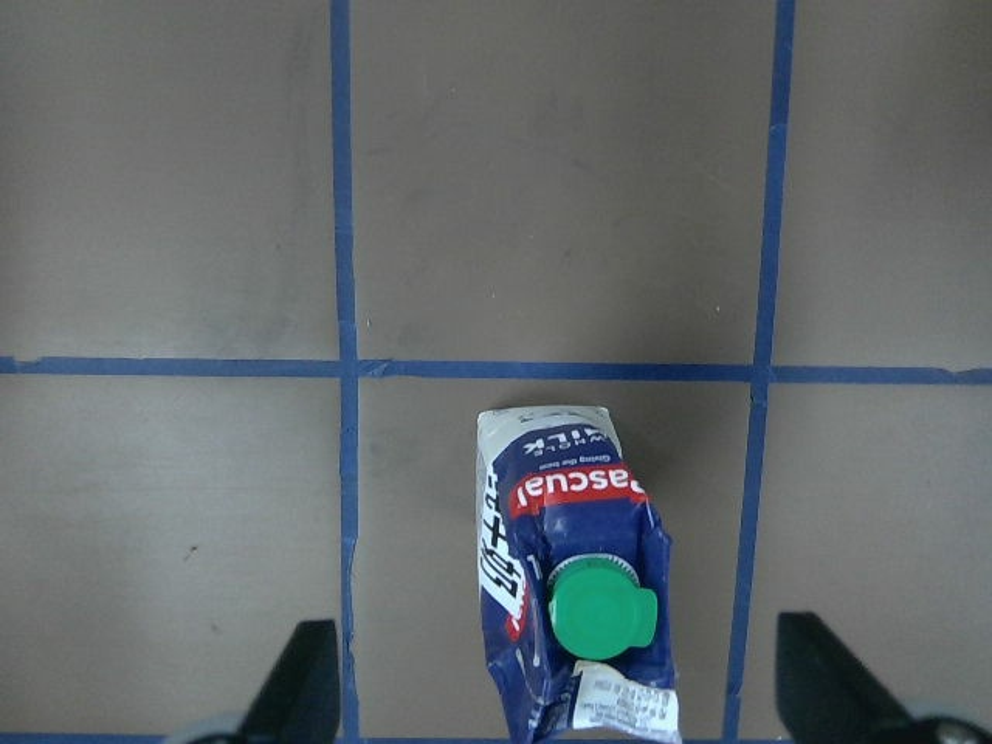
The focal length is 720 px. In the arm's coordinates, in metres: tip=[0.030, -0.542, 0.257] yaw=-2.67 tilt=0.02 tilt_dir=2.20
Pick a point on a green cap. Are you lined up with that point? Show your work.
Green cap: pixel (605, 616)
Going straight down, the gripper lands at: (534, 515)
Gap right in the picture ≈ 0.021 m
Gap up in the picture ≈ -0.029 m
Picture right, in the arm's axes = (cos(yaw), sin(yaw)) = (cos(-2.67), sin(-2.67)) = (-0.891, -0.454)
Picture up, in the arm's axes = (-sin(yaw), cos(yaw)) = (0.454, -0.891)
Move = gap right × picture right + gap up × picture up = 0.021 × (-0.891, -0.454) + (-0.029) × (0.454, -0.891) = (-0.032, 0.016) m
Goal = tip + move = (0.030, -0.542) + (-0.032, 0.016) = (-0.002, -0.526) m
Distance to move = √((-0.032)² + 0.016²) = 0.036 m
Lined up (within 0.02 m)? 0.036 ≥ 0.02, so no
